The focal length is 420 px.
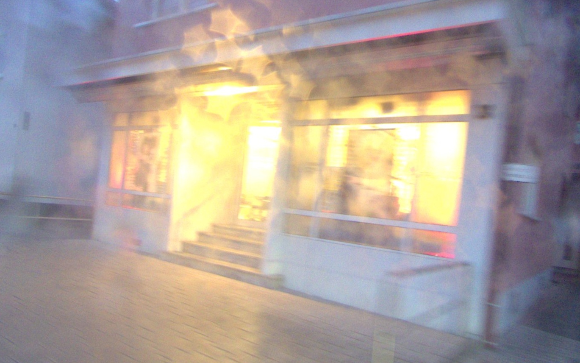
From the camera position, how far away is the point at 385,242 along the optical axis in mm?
5610

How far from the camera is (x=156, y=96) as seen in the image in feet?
25.3

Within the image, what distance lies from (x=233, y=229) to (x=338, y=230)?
2851 mm

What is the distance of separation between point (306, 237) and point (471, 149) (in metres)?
2.64

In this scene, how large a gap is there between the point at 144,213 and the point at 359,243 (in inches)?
199

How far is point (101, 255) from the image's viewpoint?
796 centimetres

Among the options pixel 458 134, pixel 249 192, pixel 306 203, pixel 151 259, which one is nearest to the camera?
pixel 458 134

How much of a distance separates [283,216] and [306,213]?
40 cm

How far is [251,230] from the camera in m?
8.28

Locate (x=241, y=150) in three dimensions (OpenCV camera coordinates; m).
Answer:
(-1.01, -0.60, 8.87)

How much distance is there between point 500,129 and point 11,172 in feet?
42.6

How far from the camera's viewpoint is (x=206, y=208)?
8.38 m

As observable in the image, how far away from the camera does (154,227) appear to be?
28.3 ft

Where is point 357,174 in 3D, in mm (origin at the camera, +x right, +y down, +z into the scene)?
(981, -88, 6007)

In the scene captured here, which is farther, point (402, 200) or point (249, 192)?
point (249, 192)

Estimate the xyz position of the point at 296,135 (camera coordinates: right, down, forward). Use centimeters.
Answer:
(11, -70, 667)

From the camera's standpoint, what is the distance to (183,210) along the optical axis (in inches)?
315

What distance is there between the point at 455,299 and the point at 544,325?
375 cm

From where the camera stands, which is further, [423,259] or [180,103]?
[180,103]

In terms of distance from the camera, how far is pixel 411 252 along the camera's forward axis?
5315mm

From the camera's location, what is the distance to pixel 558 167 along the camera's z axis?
1113 cm

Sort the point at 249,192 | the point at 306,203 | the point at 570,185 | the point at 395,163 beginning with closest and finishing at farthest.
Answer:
1. the point at 395,163
2. the point at 306,203
3. the point at 249,192
4. the point at 570,185

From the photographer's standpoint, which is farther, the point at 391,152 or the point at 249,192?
the point at 249,192
